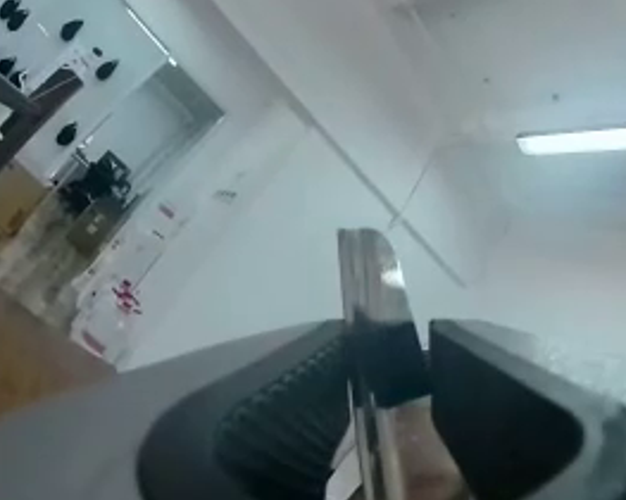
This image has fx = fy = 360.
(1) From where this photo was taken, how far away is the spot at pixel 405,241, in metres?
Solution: It's about 2.94 metres away.
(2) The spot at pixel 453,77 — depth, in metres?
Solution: Roughly 2.72 metres.
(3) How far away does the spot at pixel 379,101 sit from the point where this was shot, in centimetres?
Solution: Somewhere near 254 centimetres.
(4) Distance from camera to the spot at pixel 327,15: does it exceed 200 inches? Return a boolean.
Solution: false
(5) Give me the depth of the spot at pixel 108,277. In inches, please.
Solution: About 110 inches from the camera.
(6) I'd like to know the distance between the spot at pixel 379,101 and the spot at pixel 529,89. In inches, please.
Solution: ~49 inches
